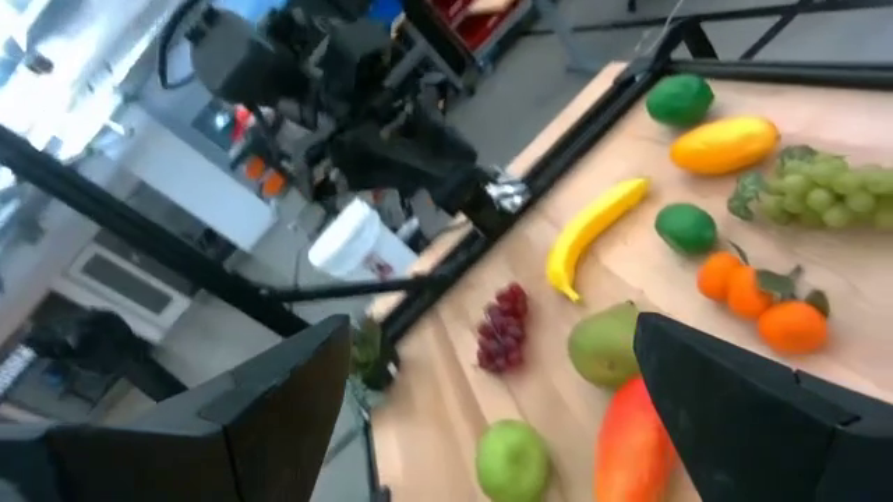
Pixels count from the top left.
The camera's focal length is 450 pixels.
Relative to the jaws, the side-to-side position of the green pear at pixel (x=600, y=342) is 12.8cm to the right.
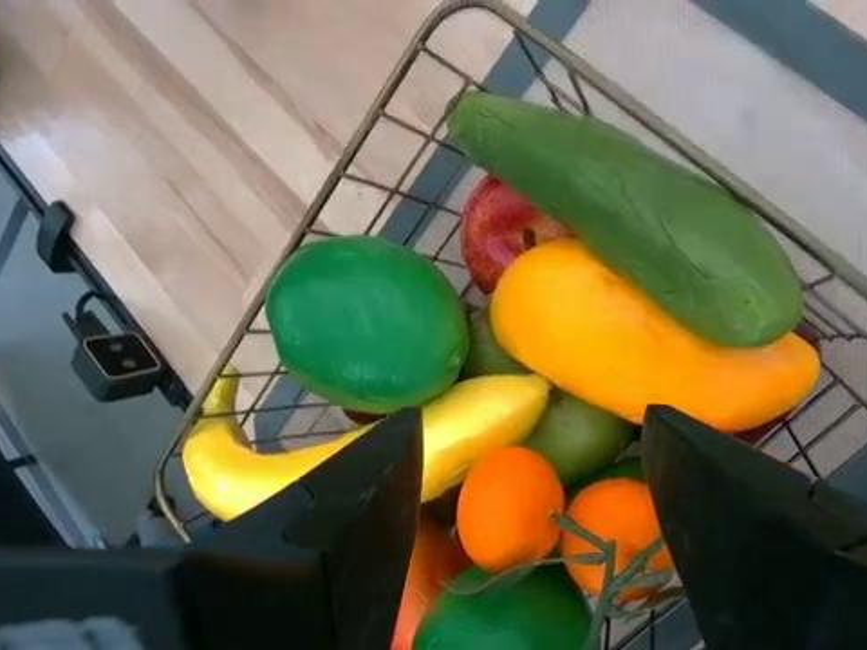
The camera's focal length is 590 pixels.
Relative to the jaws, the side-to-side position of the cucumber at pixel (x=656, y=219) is 4.2cm to the right.
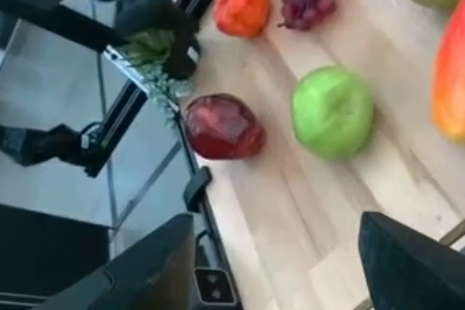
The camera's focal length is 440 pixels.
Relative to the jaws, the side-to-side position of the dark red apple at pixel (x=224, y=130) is 2.1cm to the left.
